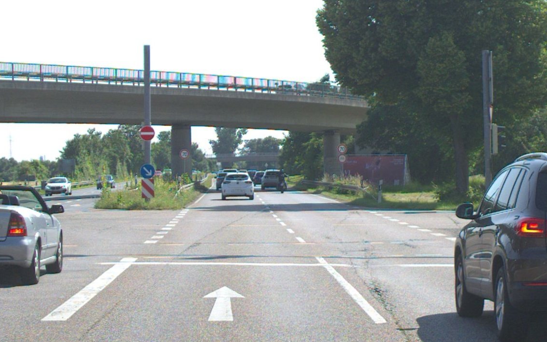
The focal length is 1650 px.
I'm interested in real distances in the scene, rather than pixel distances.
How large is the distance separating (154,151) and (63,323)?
161 ft

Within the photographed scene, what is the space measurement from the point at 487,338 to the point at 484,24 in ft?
196

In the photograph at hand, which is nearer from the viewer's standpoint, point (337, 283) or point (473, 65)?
point (337, 283)

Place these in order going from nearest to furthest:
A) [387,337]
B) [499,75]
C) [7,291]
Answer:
[387,337] < [7,291] < [499,75]

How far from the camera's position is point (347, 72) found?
7954 centimetres

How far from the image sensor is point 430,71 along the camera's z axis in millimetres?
75843

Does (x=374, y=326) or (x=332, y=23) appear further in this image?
(x=332, y=23)

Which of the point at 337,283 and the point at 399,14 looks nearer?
the point at 337,283

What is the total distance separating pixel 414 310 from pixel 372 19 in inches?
2269

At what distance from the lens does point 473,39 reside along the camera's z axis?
2930 inches

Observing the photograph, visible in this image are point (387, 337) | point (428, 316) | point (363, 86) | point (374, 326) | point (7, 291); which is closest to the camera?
point (387, 337)

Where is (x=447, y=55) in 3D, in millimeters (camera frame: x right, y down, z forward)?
(7615, -5033, 72371)

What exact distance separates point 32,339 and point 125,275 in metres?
8.78

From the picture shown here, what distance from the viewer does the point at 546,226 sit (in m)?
13.9

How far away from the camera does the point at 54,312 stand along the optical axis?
57.1ft

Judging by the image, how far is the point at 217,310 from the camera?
17.6m

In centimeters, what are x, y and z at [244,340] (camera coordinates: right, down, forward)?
(-26, 150, 1466)

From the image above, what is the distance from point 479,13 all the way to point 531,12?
7.99 ft

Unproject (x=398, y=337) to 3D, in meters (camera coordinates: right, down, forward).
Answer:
(1.13, 1.50, 14.92)

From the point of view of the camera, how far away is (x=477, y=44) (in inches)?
3009

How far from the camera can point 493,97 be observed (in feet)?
248

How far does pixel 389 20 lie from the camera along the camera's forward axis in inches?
3084

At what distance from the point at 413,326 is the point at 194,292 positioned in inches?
191
